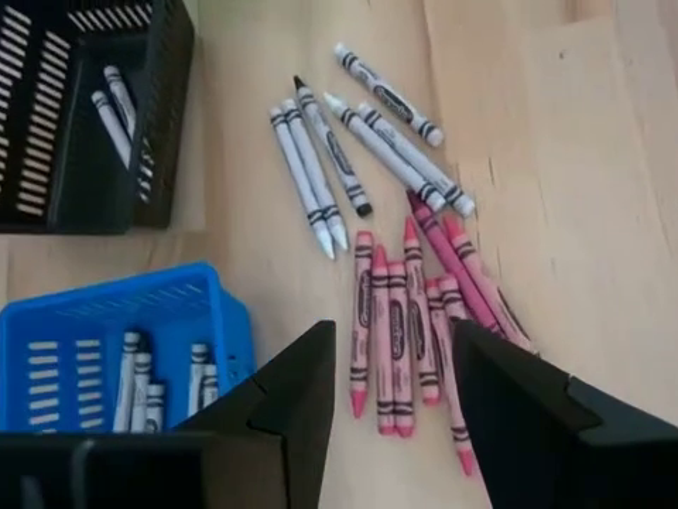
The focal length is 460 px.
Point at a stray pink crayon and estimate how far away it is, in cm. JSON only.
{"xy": [420, 317], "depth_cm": 21.9}
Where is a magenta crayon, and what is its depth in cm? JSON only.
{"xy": [404, 410], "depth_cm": 21.5}
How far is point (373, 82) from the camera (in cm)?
24.6
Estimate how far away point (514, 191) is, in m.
0.228
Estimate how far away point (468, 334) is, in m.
0.096
